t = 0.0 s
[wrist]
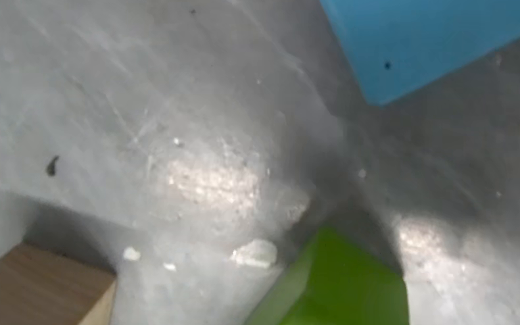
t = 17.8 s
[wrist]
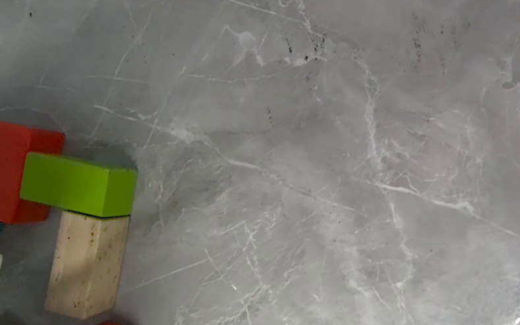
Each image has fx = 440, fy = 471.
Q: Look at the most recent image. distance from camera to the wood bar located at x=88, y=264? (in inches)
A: Its depth is about 11.8 inches.
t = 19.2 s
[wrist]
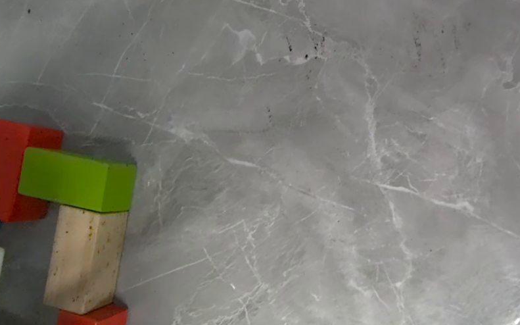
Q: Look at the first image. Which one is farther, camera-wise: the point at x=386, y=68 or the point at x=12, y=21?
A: The point at x=12, y=21 lies farther out.
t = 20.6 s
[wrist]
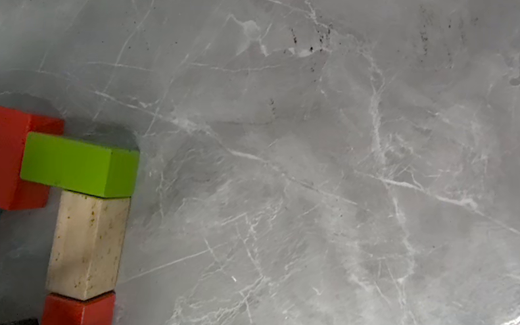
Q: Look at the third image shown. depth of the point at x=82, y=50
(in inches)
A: About 13.5 inches.
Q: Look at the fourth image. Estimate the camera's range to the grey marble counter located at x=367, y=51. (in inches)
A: I'd estimate 10.8 inches.
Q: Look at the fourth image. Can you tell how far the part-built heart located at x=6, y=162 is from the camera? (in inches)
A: Depth: 12.5 inches.
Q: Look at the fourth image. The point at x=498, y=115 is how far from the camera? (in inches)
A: Looks like 9.8 inches.
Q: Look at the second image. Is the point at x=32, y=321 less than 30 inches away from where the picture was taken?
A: yes
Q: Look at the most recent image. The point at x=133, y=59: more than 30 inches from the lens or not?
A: no
